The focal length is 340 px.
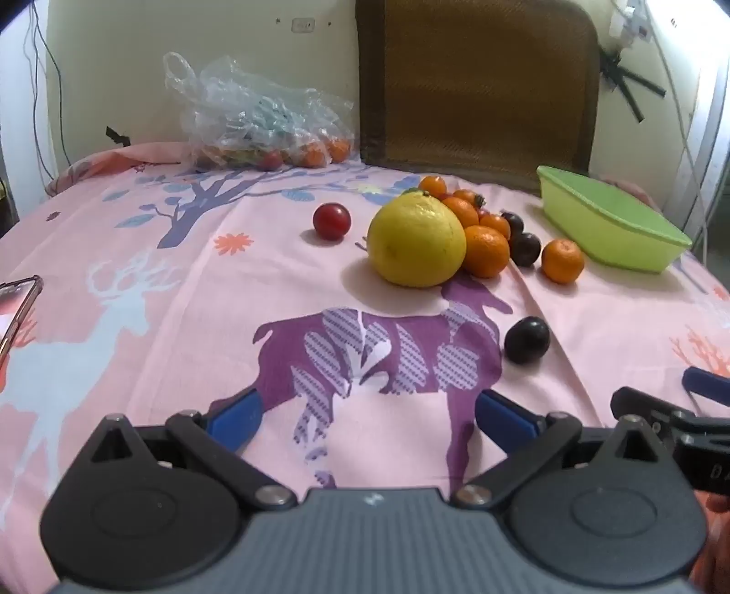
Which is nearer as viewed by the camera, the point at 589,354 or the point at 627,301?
the point at 589,354

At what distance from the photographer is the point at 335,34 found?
1.145ft

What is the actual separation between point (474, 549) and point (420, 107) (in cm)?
49.8

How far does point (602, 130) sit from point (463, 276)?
47.0 centimetres

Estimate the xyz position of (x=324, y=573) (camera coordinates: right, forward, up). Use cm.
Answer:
(-0.7, 4.0, -3.9)

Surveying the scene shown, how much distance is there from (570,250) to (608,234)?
0.06 m

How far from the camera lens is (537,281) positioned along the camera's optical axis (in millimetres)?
244

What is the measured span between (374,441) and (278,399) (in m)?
0.05

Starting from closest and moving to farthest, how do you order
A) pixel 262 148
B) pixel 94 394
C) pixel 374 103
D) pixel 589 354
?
pixel 94 394 < pixel 589 354 < pixel 262 148 < pixel 374 103

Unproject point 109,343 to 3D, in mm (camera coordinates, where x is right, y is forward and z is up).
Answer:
(-159, 160, -18)

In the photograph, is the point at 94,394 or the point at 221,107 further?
the point at 221,107

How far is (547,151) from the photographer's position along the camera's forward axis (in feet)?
1.45

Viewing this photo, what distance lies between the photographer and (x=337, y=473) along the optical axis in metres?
0.13

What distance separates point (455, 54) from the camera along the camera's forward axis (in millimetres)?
356

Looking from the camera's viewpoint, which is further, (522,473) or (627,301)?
(627,301)

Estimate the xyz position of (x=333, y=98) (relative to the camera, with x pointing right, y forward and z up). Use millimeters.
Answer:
(-56, 411, 306)

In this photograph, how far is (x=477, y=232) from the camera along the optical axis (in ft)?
0.74

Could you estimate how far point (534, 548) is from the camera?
0.04 metres

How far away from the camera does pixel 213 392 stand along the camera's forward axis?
0.15 m

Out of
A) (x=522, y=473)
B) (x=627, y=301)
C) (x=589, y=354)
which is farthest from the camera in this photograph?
(x=627, y=301)

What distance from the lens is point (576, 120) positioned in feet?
1.31

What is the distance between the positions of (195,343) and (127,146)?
20.66 inches

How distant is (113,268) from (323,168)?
28.2 centimetres
